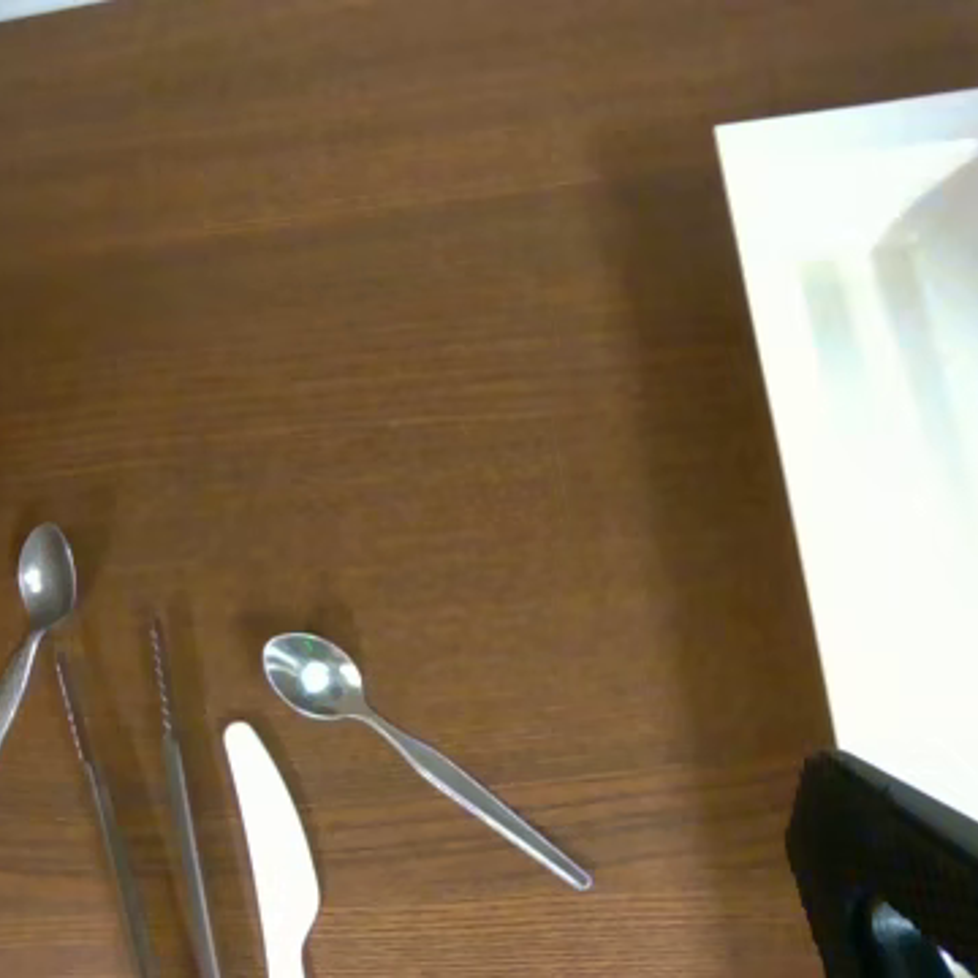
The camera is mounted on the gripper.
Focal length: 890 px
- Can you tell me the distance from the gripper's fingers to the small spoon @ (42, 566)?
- About 29.2 centimeters
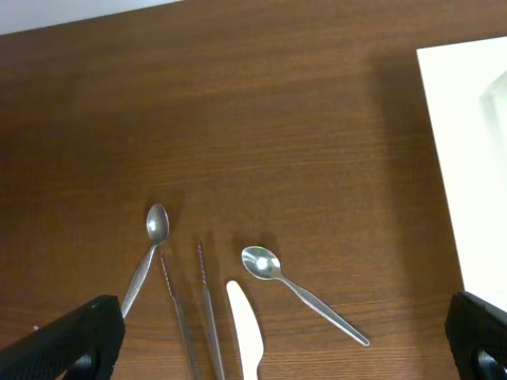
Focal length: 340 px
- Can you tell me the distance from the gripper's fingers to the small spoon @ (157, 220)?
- About 29.2 centimeters
